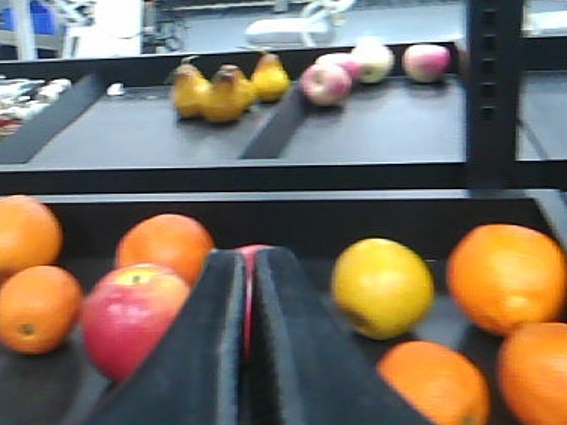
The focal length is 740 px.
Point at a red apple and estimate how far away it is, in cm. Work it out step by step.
Location: (131, 307)
Opposite edges: (90, 360), (163, 266)
Span in pixels = √((163 - 90)² + (360 - 266)²) = 119 px
True span ≈ 9.1 cm
Distance = focal length × true span / span in pixels = 740 × 9.1 / 119 = 56.6 cm
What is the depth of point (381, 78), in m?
1.49
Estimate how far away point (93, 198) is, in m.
0.83
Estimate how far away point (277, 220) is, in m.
0.79
